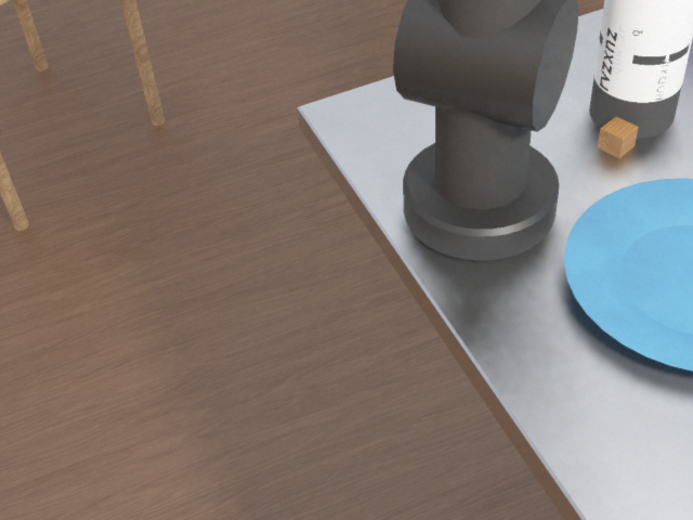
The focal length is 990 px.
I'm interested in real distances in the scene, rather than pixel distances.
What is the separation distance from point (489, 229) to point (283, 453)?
818 mm

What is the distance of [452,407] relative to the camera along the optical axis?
1.54 metres

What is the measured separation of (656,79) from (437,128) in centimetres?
21.6

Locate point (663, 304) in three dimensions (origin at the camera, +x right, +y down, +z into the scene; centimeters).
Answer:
(23.9, 3.4, 75.5)

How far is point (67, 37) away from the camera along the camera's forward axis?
92.69 inches

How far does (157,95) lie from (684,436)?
157.0cm

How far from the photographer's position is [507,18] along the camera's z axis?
67.3 centimetres

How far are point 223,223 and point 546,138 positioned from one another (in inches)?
41.22

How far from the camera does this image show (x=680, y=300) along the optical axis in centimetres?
75.7

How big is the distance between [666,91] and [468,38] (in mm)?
262

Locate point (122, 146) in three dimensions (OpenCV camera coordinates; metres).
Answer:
(-0.465, -0.236, 2.048)

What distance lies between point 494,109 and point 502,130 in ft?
0.12

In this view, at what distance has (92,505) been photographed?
4.789ft

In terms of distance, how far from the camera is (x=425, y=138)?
0.92m

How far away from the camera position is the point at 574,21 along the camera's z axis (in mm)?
724

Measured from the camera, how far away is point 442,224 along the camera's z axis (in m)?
0.79

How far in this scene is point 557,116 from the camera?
92.7 centimetres

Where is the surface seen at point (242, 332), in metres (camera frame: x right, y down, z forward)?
(-0.177, 0.122, 1.677)
